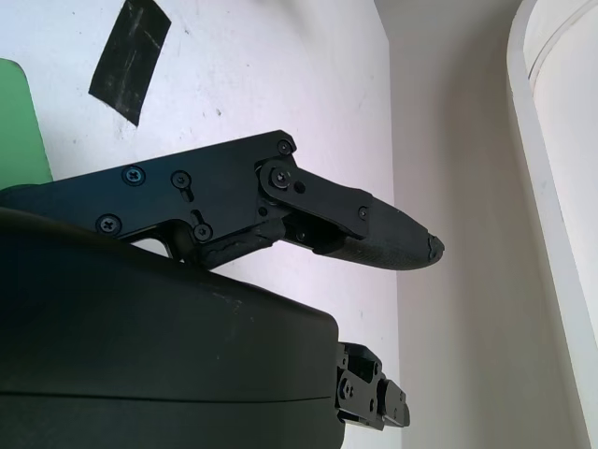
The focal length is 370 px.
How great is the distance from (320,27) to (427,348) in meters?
0.645

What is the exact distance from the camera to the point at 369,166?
1.957ft

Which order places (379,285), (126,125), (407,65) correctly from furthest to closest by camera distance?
(407,65) → (379,285) → (126,125)

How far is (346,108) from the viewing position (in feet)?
1.730

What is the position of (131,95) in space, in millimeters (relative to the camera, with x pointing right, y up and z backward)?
(-96, 71, -200)

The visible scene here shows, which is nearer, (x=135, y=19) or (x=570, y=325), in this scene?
(x=135, y=19)

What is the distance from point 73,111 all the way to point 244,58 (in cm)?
17.1

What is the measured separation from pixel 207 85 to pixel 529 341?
0.723 meters

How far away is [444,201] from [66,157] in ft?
2.684

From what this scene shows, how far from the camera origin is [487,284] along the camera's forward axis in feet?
2.476

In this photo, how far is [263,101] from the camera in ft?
1.067

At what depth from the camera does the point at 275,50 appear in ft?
1.172

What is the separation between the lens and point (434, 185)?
2.903ft

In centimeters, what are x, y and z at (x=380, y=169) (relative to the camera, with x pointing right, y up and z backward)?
(13.2, 9.8, -65.5)

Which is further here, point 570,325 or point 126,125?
point 570,325

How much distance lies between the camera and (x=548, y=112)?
2.635 ft

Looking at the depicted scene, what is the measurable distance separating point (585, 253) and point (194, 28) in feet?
2.525

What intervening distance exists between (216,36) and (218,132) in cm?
7.6

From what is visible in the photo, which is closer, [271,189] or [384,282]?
[271,189]

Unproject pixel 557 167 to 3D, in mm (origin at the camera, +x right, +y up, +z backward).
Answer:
(523, 119, -760)

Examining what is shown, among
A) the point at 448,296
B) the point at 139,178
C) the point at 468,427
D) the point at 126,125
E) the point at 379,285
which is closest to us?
the point at 139,178

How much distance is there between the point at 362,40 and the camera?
2.143 ft

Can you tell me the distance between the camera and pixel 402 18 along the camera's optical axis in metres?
1.107
